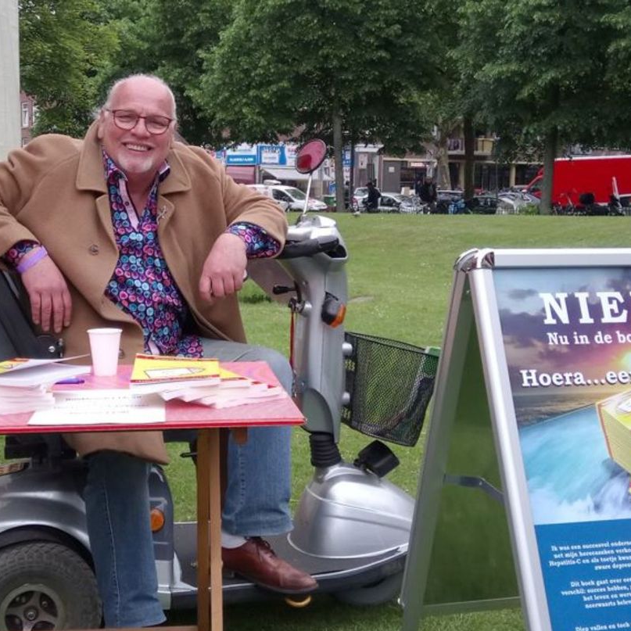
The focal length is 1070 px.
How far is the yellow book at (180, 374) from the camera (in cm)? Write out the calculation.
Opposite edges: (131, 371), (219, 377)
True size across the line of sight ≈ 19.6 cm
Size in the image = √((219 − 131)² + (377 − 371)²) = 88 px
Depth = focal length × true size ÷ size in the image = 1070 × 19.6 ÷ 88 = 238.3 cm
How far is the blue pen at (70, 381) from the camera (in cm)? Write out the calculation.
Opposite edges: (57, 381), (84, 381)
True size across the line of sight ≈ 6.3 cm
Size in the image = 84 − 57 = 27 px
Depth = focal length × true size ÷ size in the image = 1070 × 6.3 ÷ 27 = 249.7 cm
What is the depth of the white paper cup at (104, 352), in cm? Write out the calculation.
Opposite edges: (104, 327), (104, 377)
True size across the line of sight ≈ 12.1 cm
Size in the image = 377 − 327 = 50 px
Depth = focal length × true size ÷ size in the image = 1070 × 12.1 ÷ 50 = 258.9 cm
